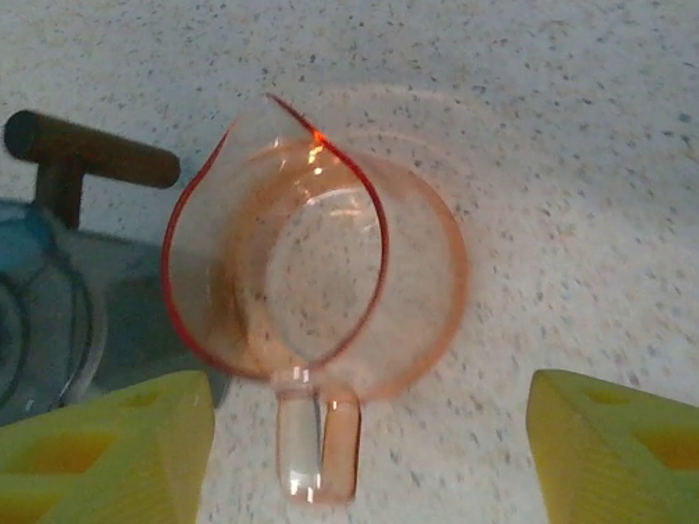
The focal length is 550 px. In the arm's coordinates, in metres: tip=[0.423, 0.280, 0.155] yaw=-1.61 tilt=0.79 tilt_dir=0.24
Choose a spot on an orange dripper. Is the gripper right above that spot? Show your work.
Orange dripper: at (332, 289)
Going straight down, the gripper lands at: (461, 374)
Error right in the picture ≈ -0.055 m
Error up in the picture ≈ 0.037 m
Picture right, in the arm's axes = (cos(yaw), sin(yaw)) = (cos(-1.61), sin(-1.61)) = (-0.039, -0.999)
Picture up, in the arm's axes = (-sin(yaw), cos(yaw)) = (0.999, -0.039)
Move = error right × picture right + error up × picture up = -0.055 × (-0.039, -0.999) + 0.037 × (0.999, -0.039) = (0.039, 0.054) m
Target = tip + move = (0.423, 0.280) + (0.039, 0.054) = (0.462, 0.334) m
Distance to move = √(0.039² + 0.054²) = 0.067 m
Lined up (within 0.02 m)? 0.067 ≥ 0.02, so no
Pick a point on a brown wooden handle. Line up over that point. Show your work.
Brown wooden handle: at (88, 149)
Going straight down, the gripper lands at: (461, 374)
Error right in the picture ≈ -0.134 m
Error up in the picture ≈ 0.088 m
Picture right, in the arm's axes = (cos(yaw), sin(yaw)) = (cos(-1.61), sin(-1.61)) = (-0.039, -0.999)
Picture up, in the arm's axes = (-sin(yaw), cos(yaw)) = (0.999, -0.039)
Move = error right × picture right + error up × picture up = -0.134 × (-0.039, -0.999) + 0.088 × (0.999, -0.039) = (0.093, 0.130) m
Target = tip + move = (0.423, 0.280) + (0.093, 0.130) = (0.516, 0.410) m
Distance to move = √(0.093² + 0.130²) = 0.160 m
Lined up already (within 0.02 m)? 0.160 ≥ 0.02, so no
